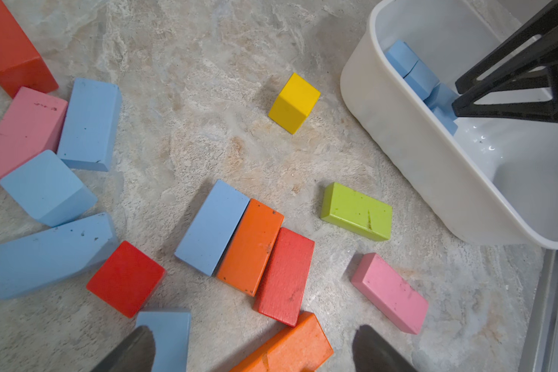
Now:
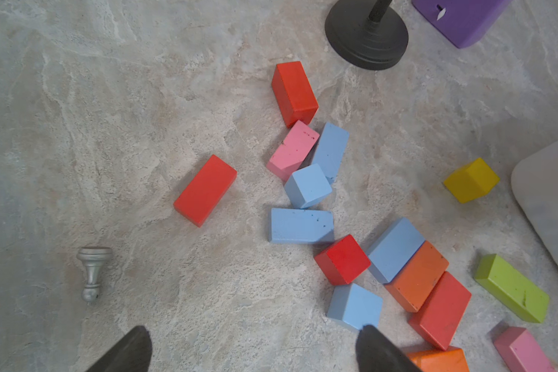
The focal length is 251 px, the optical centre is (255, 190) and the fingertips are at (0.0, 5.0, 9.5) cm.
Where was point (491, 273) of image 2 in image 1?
[332, 206]
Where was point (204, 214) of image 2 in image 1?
out of view
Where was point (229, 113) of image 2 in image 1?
out of view
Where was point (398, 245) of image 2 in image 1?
[214, 221]
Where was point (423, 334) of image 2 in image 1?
[269, 318]
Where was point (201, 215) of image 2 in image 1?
out of view
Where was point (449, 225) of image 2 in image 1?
[284, 166]
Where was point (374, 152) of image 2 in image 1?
[173, 102]
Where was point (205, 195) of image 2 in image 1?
out of view
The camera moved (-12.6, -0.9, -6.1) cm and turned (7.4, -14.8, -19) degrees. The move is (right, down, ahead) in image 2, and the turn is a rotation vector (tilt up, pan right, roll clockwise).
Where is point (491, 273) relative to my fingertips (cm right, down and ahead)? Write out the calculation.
Match in image 1: (332, 206)
Lens distortion: small
Without the rotation = (332, 206) rotated by (-7.4, 14.8, 19) degrees = (396, 282)
Parallax in x = 396 − 491 = -95 px
Pixels from centre = 396 − 255 = 141 px
Depth = (focal length × move right − pixels from centre × move ahead) ÷ parallax = (251 × (-12.6) − 141 × (-6.1)) ÷ (-95) = (-3162.6 − (-860.1)) ÷ (-95) = -2302.5 ÷ (-95) = 24.2 cm
Right of the camera ≈ 22.8 cm
Down from the camera ≈ 7.4 cm
Offset = (right, down, depth) − fingertips = (22.8, 7.4, 24.2) − (0.0, 5.0, 9.5) = (22.8, 2.4, 14.7) cm
If I closed now, would that point be between the fingertips? no
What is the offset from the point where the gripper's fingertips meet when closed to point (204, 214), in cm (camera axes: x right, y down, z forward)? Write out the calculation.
Match in image 1: out of view, so can't triangulate
Depth by eye ≈ 21.9 cm
Right of the camera = (x − centre x) × depth ÷ focal length = (204 − 255) × 21.9 ÷ 251 = -4.4 cm
Down from the camera = (y − centre y) × depth ÷ focal length = (214 − 190) × 21.9 ÷ 251 = 2.1 cm
Offset = (right, down, depth) − fingertips = (-4.4, 2.1, 21.9) − (0.0, 5.0, 9.5) = (-4.4, -2.9, 12.4) cm
If I closed now, would that point be between the fingertips? no
